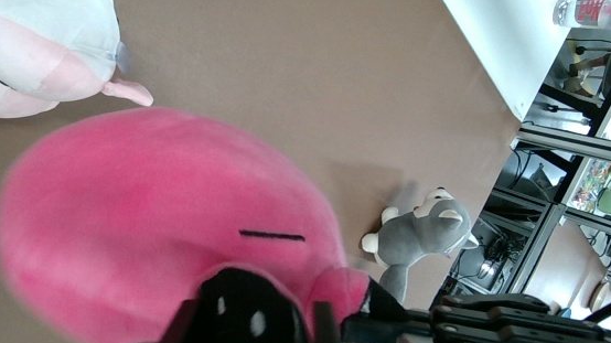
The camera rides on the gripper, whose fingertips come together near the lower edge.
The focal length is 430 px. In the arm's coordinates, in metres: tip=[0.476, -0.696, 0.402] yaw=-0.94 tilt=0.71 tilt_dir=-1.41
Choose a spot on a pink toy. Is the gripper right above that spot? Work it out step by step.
Pink toy: pixel (139, 212)
Going straight down, the gripper lands at: (48, 130)
Error right in the image ≈ -0.018 m, ignoring height (the point only appears right of the landing spot because of the viewpoint)
Error up in the image ≈ 0.038 m, ignoring height (the point only appears below the landing spot because of the viewpoint)
Image right, in the arm's axes = (cos(yaw), sin(yaw)) = (cos(-0.94), sin(-0.94)) = (0.590, -0.808)
Image up, in the arm's axes = (-sin(yaw), cos(yaw)) = (0.808, 0.590)
Move = error right · image right + error up · image up = -0.018 · (0.590, -0.808) + 0.038 · (0.808, 0.590) = (0.020, 0.037) m
Target = tip + move = (0.476, -0.696) + (0.020, 0.037) = (0.496, -0.659) m
Length of the move = √(0.020² + 0.037²) = 0.042 m
Lined up (within 0.02 m)? 0.042 ≥ 0.02, so no
